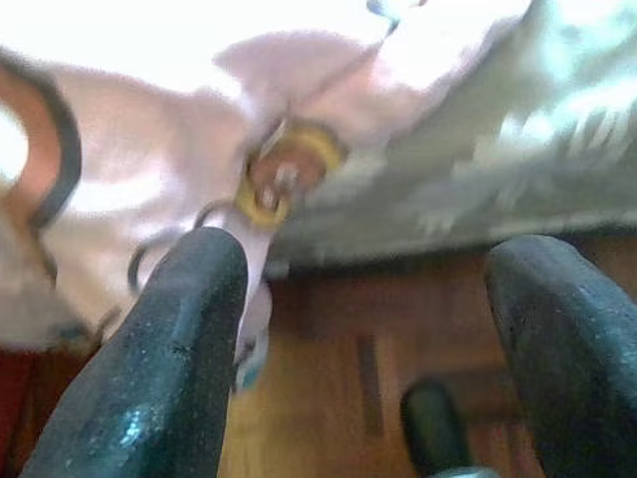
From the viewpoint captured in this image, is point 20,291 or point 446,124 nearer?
point 446,124

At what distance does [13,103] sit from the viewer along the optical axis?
23.6 centimetres

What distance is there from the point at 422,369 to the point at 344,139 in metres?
0.462

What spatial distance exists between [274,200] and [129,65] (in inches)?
4.24

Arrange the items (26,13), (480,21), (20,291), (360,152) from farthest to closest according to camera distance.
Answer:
(20,291) > (360,152) > (480,21) > (26,13)

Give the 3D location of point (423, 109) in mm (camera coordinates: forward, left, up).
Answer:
(279, -57, 70)

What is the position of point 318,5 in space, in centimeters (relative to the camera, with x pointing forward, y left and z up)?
(25.0, 0.0, 11.3)

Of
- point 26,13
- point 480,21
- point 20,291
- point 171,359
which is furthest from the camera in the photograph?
point 20,291

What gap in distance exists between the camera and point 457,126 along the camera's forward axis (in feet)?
0.975

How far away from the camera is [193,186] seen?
10.19 inches

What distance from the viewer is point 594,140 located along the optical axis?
0.998ft

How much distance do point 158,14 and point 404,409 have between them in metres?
0.562

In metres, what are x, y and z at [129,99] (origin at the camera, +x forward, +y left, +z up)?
(0.235, 0.085, 0.063)

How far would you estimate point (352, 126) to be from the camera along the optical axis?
0.287 meters

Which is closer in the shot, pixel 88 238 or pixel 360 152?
pixel 88 238

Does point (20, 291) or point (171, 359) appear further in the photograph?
point (20, 291)

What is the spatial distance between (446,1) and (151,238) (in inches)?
7.55

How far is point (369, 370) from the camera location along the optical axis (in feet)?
2.245

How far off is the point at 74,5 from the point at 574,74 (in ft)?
0.850

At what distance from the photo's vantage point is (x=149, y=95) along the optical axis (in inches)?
9.23

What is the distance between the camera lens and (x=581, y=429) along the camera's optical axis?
68mm

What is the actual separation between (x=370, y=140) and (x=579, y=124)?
12.2 centimetres

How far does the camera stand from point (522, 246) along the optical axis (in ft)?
0.311
